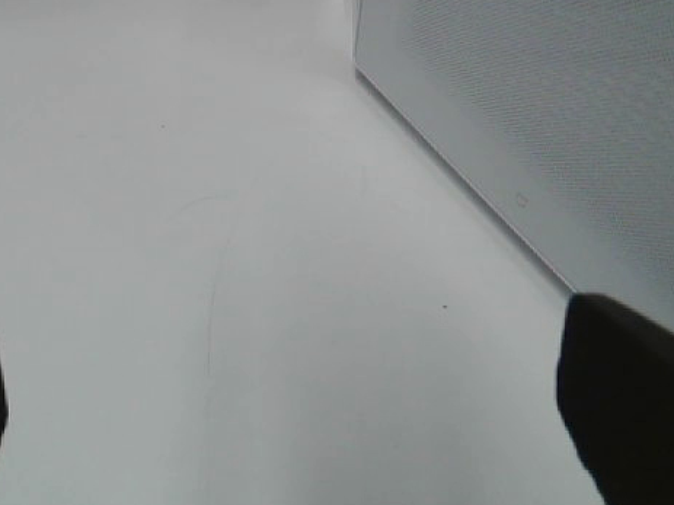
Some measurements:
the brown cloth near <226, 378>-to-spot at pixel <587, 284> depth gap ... not in frame
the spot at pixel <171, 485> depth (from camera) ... 35.4cm
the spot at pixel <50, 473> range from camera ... 35.2cm
